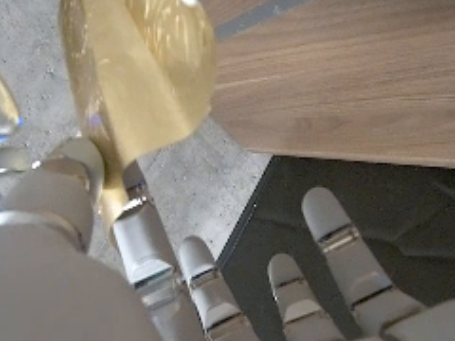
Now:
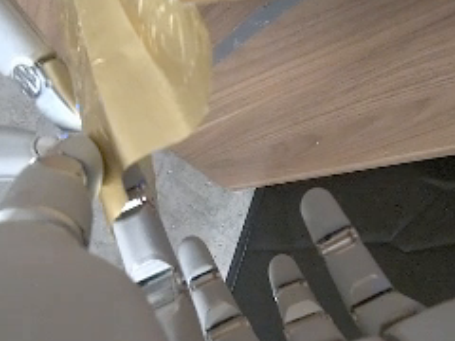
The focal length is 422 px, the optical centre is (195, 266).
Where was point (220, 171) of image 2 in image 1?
[240, 130]
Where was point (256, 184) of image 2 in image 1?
[274, 152]
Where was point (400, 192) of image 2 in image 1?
[413, 194]
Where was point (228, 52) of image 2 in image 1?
[266, 18]
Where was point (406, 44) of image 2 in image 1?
[447, 52]
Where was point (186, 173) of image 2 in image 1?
[206, 125]
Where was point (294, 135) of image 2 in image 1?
[320, 114]
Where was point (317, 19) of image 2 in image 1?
[362, 6]
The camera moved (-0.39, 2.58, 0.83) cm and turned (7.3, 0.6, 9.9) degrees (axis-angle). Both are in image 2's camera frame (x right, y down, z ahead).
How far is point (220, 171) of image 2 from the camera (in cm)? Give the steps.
In image 1: (240, 130)
Lens distortion: small, but non-square pixels can throw off triangulation
Depth ≈ 82.6 cm
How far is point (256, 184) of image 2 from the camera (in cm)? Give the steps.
In image 1: (274, 152)
Lens distortion: small, but non-square pixels can throw off triangulation
Depth ≈ 79.9 cm
